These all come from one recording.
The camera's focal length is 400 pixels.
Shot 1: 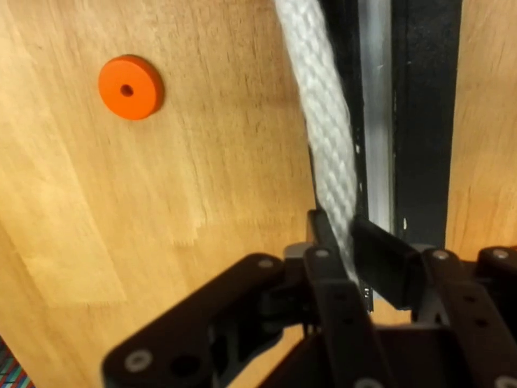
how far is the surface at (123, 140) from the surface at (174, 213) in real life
6.3 centimeters.
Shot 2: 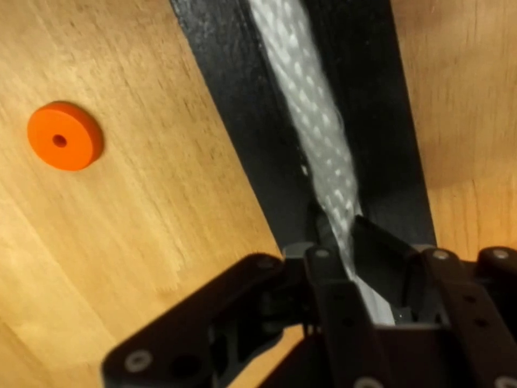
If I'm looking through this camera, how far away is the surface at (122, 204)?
24.5 centimeters.
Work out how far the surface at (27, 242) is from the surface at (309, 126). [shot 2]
21.9 centimeters.
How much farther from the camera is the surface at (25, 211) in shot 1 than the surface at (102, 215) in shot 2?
5.6 centimeters.
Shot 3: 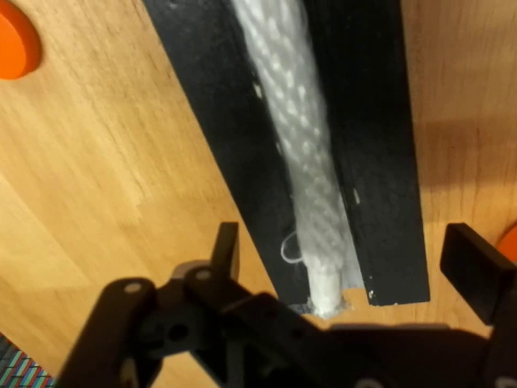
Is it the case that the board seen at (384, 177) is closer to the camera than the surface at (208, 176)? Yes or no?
Yes.
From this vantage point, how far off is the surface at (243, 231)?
24.8 centimeters.
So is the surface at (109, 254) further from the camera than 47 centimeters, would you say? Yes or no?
No.
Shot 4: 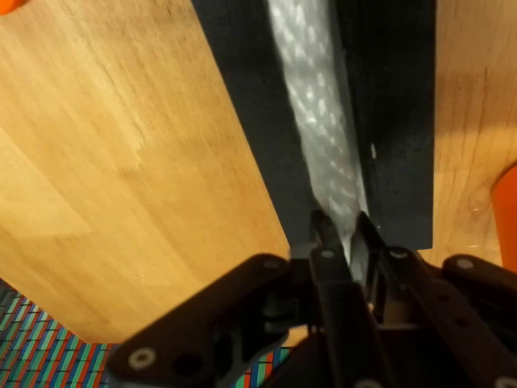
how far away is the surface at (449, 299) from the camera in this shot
9.5 centimeters.
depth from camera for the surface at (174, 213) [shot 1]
29.3 centimeters.
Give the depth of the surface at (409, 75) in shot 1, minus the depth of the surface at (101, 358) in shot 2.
-16.0 centimeters.
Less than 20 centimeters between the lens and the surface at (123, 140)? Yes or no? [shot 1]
No.
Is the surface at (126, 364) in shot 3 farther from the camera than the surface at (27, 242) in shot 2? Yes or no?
No.
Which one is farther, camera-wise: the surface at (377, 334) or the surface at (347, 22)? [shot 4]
The surface at (347, 22).
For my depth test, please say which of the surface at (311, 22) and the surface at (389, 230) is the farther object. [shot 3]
The surface at (389, 230).
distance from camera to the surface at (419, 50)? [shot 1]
16.3 centimeters.
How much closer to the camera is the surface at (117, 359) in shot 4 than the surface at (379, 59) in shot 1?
8.5 centimeters.
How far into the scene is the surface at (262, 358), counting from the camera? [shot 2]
11.6 centimeters.
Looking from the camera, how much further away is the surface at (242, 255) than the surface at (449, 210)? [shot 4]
6.8 centimeters.
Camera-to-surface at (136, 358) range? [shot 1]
8.4 centimeters.
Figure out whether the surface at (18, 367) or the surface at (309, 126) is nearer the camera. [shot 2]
The surface at (309, 126).
